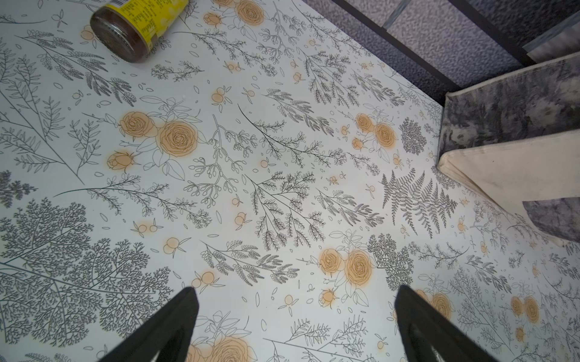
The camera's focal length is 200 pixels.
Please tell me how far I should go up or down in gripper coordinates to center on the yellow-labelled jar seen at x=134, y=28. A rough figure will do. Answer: In the gripper frame, the vertical correction needed to align with the yellow-labelled jar seen at x=134, y=28 is 12 cm up.
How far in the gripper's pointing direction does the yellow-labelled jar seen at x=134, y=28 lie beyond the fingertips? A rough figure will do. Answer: Projected onto the approach axis, the distance from the fingertips to the yellow-labelled jar seen at x=134, y=28 comes to 17 cm.
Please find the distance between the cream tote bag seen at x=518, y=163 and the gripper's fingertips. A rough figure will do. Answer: The separation between the fingertips and the cream tote bag seen at x=518, y=163 measures 37 cm.
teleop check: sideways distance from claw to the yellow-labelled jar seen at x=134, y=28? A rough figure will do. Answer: The arm's lateral step to align the jaws with the yellow-labelled jar seen at x=134, y=28 is 15 cm to the left.
